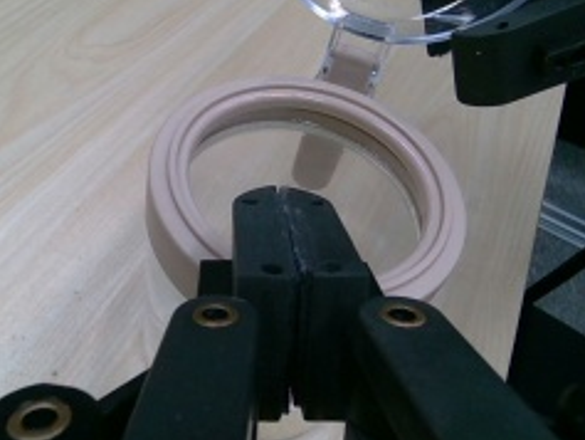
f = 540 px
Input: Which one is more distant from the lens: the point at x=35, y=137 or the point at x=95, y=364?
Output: the point at x=35, y=137
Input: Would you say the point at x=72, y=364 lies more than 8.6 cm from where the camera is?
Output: yep
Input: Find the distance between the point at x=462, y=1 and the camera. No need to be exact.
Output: 14 cm
